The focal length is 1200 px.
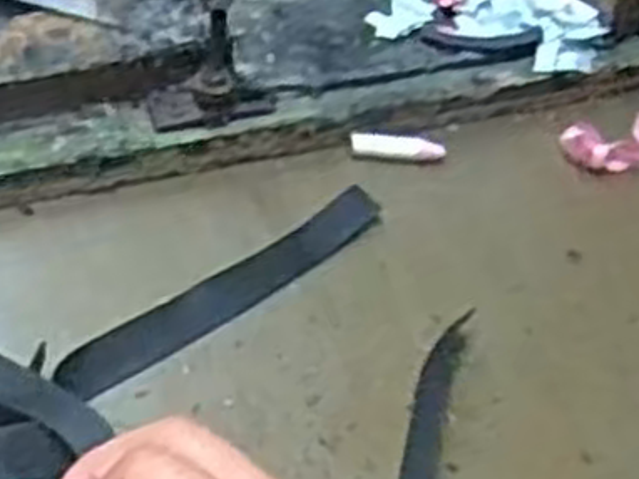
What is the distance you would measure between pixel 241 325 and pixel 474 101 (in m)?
0.149

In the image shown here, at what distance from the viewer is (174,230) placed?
1.490 ft

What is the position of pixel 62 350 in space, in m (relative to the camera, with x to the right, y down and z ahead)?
(-0.087, 0.038, 0.407)

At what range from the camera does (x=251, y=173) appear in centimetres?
48.2

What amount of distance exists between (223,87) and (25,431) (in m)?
0.163

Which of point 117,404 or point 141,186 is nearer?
point 117,404

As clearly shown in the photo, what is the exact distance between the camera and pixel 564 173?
510 mm

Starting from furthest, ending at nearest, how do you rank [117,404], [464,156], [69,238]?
[464,156]
[69,238]
[117,404]

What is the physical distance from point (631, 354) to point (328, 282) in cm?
11.0

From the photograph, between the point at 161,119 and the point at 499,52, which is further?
the point at 499,52

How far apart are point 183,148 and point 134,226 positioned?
3.7cm

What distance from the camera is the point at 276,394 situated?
0.417m

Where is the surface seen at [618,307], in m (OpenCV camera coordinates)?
(0.109, 0.024, 0.464)

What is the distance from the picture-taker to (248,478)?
303 millimetres

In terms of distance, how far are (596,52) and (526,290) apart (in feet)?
0.426

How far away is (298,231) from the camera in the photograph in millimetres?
466

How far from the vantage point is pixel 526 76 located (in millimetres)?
523

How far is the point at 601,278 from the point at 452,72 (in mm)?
106

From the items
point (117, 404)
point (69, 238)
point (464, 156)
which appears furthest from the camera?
point (464, 156)

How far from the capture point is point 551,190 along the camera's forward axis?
0.502 meters

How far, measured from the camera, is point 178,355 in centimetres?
41.9

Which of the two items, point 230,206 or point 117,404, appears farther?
point 230,206

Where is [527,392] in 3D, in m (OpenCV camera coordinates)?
(0.071, 0.052, 0.431)
